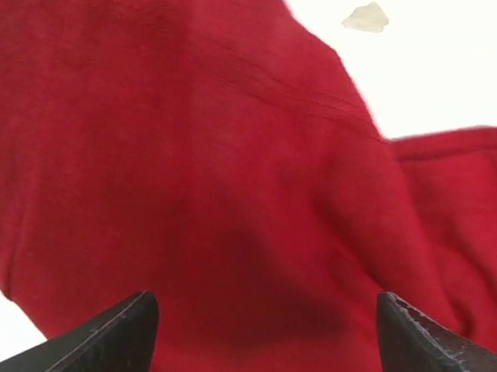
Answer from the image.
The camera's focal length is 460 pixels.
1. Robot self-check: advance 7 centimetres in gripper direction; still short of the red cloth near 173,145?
no
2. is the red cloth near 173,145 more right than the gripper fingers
no
